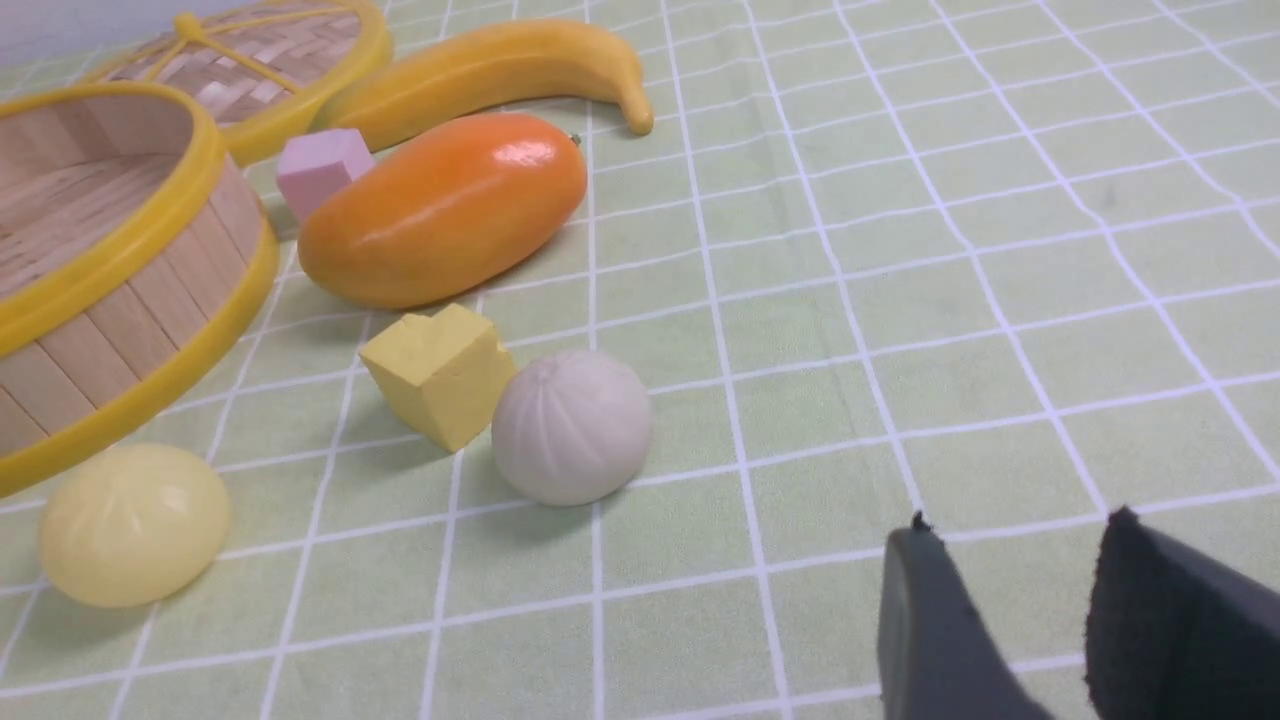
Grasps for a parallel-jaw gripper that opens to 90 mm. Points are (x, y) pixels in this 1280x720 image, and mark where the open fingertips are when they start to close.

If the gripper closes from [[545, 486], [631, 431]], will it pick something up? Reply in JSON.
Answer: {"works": false, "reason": "too_narrow"}

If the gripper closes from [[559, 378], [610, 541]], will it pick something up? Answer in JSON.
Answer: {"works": true}

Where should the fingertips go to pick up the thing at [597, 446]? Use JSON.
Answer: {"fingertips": [[480, 534], [687, 385]]}

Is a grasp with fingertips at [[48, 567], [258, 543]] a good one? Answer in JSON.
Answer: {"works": true}

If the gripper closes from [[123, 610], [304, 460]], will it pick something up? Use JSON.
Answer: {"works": false, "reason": "finger_hits_object"}

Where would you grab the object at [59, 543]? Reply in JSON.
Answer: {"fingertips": [[46, 630], [256, 465]]}

